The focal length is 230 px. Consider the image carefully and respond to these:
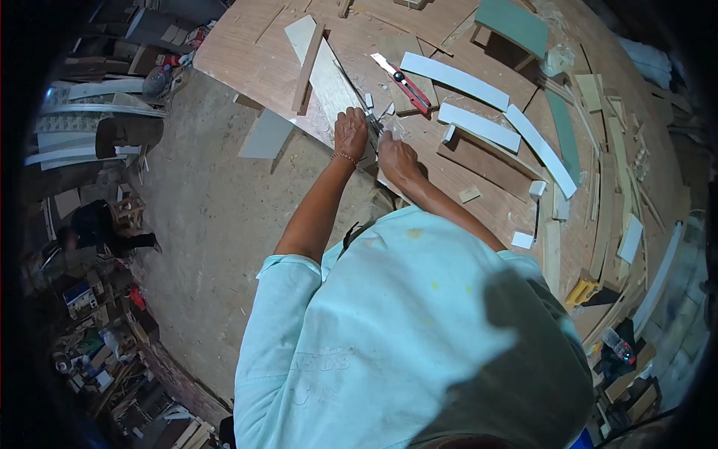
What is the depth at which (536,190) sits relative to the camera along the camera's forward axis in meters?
0.410

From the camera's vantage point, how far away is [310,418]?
0.133m

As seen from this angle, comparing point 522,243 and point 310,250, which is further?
point 522,243

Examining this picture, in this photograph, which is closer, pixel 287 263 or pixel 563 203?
pixel 287 263

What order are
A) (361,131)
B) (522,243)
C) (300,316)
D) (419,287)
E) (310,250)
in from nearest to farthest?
(300,316) → (419,287) → (310,250) → (361,131) → (522,243)

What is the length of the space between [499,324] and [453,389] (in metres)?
0.078

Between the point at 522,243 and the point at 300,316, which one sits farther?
the point at 522,243

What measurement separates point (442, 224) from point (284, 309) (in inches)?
9.26

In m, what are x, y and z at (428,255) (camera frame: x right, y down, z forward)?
(0.069, 0.028, 0.275)

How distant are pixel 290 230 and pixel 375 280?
0.137 meters

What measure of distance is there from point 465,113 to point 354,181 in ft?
3.039

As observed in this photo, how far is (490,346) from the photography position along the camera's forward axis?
0.167 m

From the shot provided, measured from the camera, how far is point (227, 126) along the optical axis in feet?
4.286

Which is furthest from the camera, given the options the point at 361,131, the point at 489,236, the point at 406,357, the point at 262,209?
the point at 262,209

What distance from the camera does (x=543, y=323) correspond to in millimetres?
165

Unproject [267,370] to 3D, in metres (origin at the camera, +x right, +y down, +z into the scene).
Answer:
(-0.093, 0.123, 0.162)

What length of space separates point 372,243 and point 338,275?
79 millimetres

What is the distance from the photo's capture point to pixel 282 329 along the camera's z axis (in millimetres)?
198

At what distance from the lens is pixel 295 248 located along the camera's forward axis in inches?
11.48

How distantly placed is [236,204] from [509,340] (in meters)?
1.670

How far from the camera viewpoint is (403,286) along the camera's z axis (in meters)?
0.242

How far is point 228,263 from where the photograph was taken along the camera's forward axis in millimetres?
1492

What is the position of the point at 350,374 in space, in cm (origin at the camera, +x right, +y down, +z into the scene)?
(-1.7, 11.7, 16.3)
